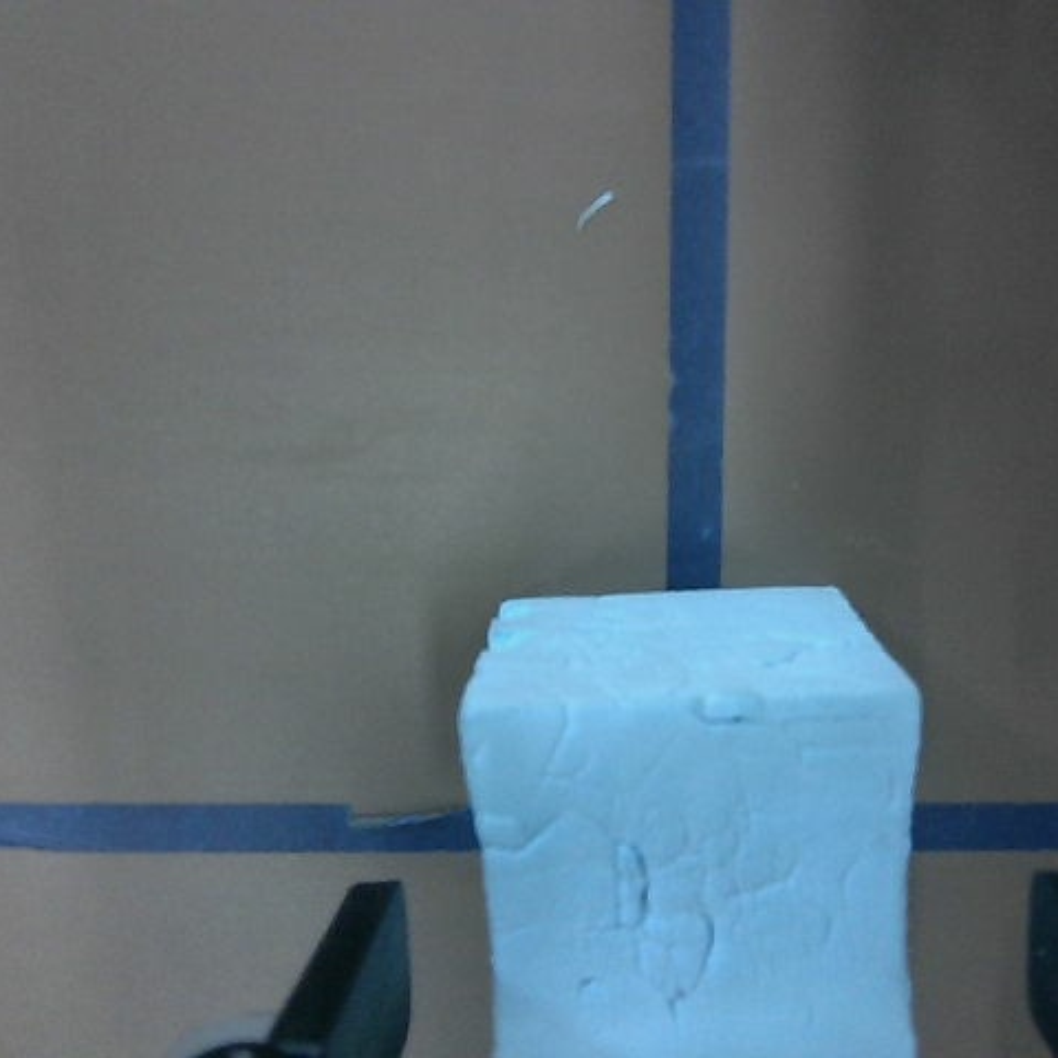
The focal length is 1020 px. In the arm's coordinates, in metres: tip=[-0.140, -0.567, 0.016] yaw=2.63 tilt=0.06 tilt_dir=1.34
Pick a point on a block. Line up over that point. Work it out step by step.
Block: pixel (693, 759)
Going straight down, the gripper lands at: (711, 899)
Offset right in the picture ≈ -0.004 m
Offset up in the picture ≈ 0.033 m
Picture right, in the arm's axes = (cos(yaw), sin(yaw)) = (cos(2.63), sin(2.63)) = (-0.872, 0.490)
Picture up, in the arm's axes = (-sin(yaw), cos(yaw)) = (-0.490, -0.872)
Move = offset right × picture right + offset up × picture up = -0.004 × (-0.872, 0.490) + 0.033 × (-0.490, -0.872) = (-0.013, -0.031) m
Target = tip + move = (-0.140, -0.567) + (-0.013, -0.031) = (-0.153, -0.598) m
Length of the move = √((-0.013)² + (-0.031)²) = 0.034 m
Lined up before the move (within 0.02 m)? 0.034 ≥ 0.02, so no
